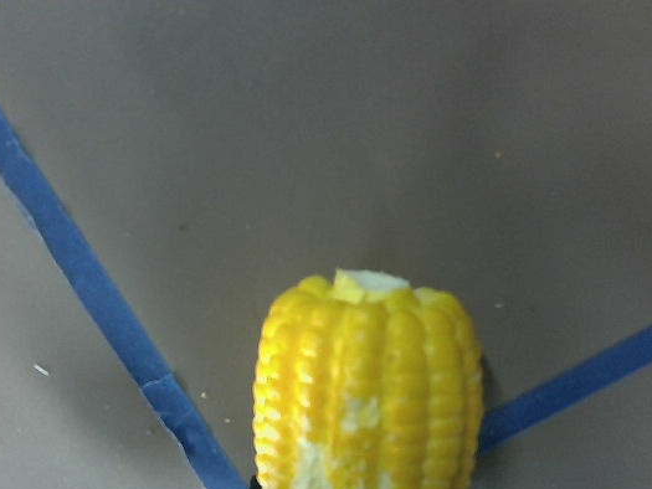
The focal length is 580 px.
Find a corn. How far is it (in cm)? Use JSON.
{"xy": [368, 387], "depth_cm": 11.0}
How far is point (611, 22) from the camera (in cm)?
14.3
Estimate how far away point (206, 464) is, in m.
0.164
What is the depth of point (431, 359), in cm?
11.3
